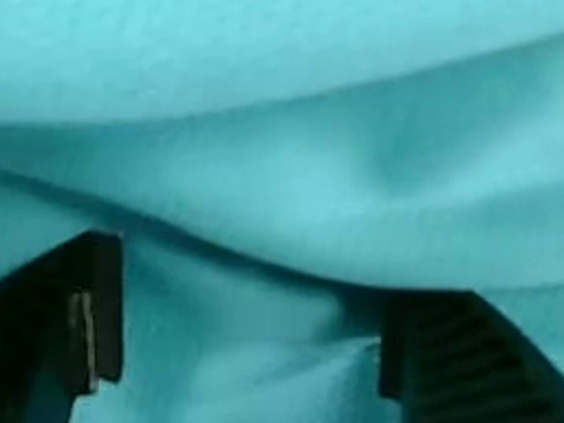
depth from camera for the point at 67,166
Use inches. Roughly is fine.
5 inches.
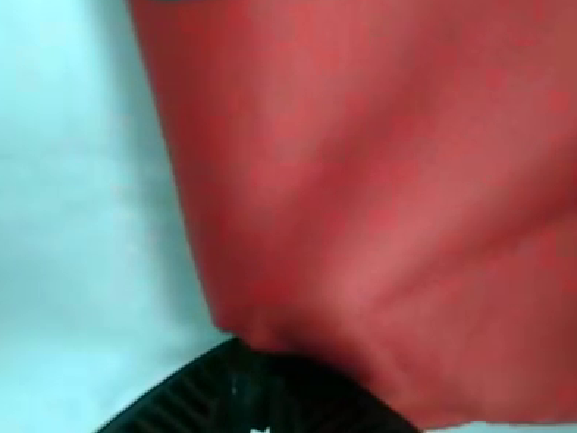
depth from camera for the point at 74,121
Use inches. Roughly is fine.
5 inches.
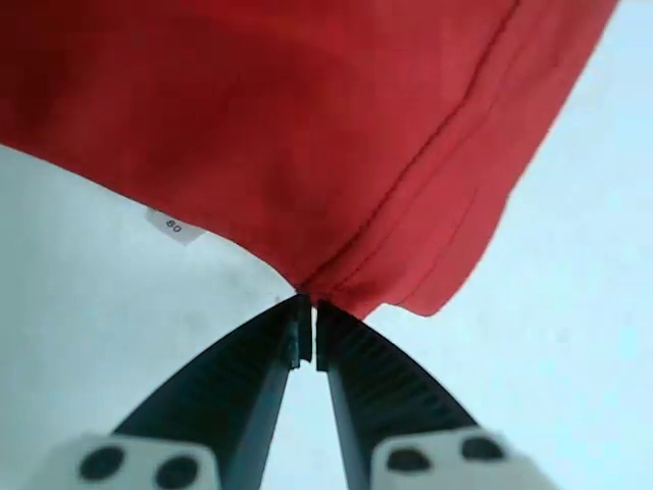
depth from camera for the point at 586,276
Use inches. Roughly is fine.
6 inches.
